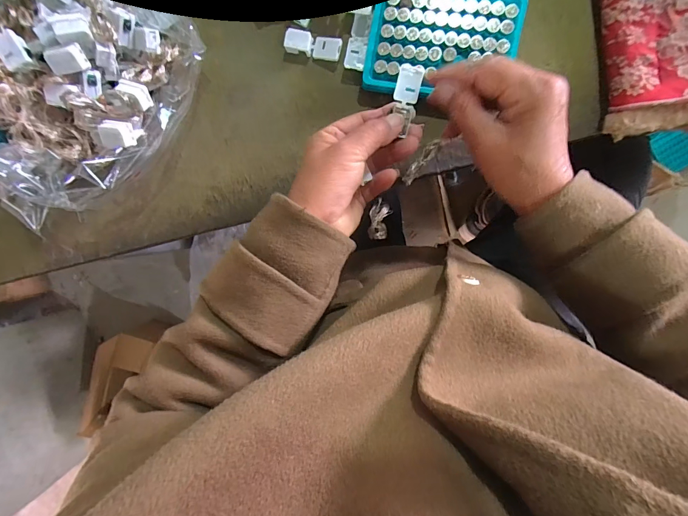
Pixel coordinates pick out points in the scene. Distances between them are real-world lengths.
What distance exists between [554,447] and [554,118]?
0.20 meters

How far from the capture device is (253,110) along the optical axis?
0.34 metres

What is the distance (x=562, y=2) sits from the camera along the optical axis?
30.5 cm

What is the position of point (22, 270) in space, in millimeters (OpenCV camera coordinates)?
(-354, 14, 371)

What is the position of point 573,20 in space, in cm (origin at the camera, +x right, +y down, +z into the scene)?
(20.8, -21.5, 30.6)

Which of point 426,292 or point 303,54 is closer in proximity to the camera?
point 426,292

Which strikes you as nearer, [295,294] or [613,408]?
[613,408]

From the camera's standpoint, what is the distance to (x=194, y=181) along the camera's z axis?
348 mm

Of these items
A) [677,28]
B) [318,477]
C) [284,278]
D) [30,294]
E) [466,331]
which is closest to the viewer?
[318,477]

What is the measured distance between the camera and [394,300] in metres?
0.26

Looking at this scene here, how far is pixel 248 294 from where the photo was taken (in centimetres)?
24.5

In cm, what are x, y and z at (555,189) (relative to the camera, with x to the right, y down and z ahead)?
(14.9, -4.8, 23.7)

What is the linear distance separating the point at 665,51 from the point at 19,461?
1369 millimetres

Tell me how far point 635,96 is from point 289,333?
0.35 meters

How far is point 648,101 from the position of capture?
0.29 meters

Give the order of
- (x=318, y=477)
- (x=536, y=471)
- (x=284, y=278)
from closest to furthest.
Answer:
(x=536, y=471) < (x=318, y=477) < (x=284, y=278)

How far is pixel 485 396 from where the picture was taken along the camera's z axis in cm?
19.3

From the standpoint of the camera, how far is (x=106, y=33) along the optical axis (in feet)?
0.92

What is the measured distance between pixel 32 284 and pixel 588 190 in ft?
4.53

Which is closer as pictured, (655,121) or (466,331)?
(466,331)

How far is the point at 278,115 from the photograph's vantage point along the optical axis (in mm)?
337

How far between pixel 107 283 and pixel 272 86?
3.398 feet

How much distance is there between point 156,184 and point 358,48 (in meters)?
0.24
